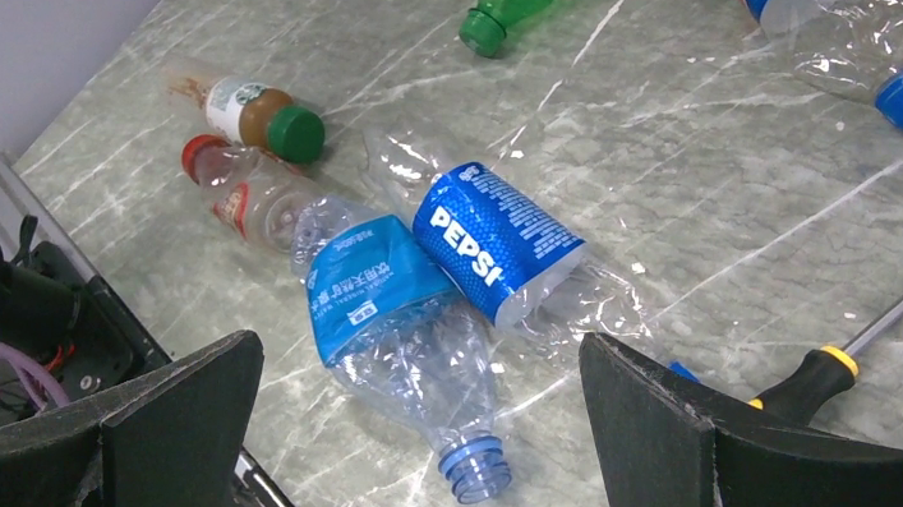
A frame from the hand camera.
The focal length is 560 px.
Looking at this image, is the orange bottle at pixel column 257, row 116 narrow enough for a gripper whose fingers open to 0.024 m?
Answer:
nope
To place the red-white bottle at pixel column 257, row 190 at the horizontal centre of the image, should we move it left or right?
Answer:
right
